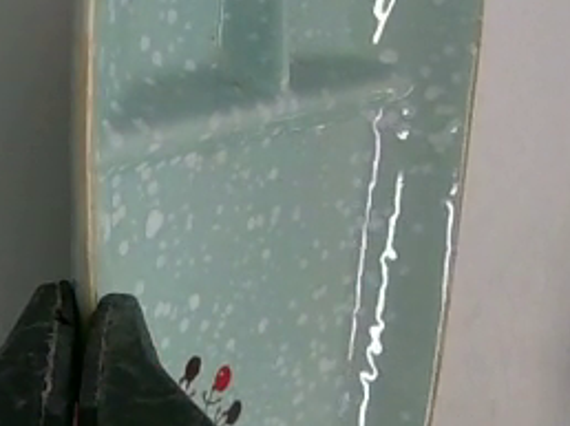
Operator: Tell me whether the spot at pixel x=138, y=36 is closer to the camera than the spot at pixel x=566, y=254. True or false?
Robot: True
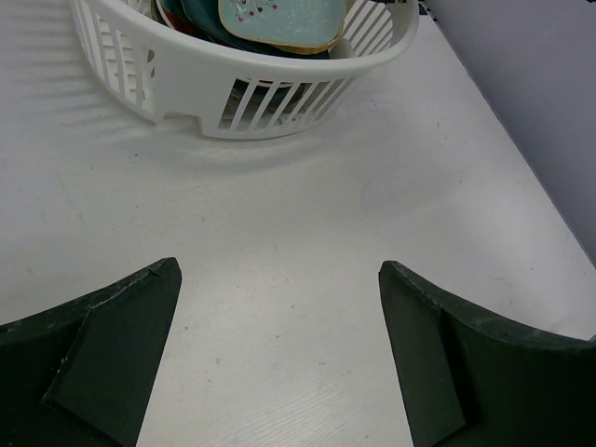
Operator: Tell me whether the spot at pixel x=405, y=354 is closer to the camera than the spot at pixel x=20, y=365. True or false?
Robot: False
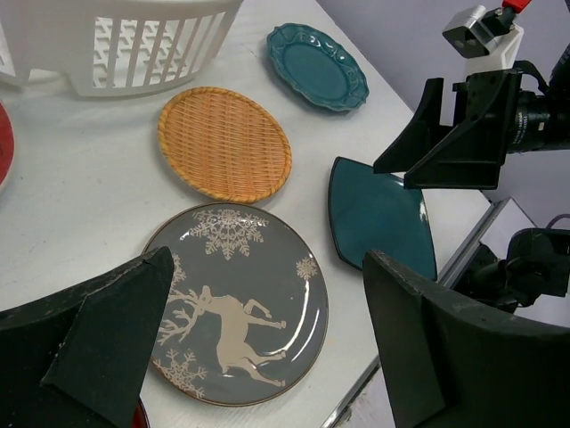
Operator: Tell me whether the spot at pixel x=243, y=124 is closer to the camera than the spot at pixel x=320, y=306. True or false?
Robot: False
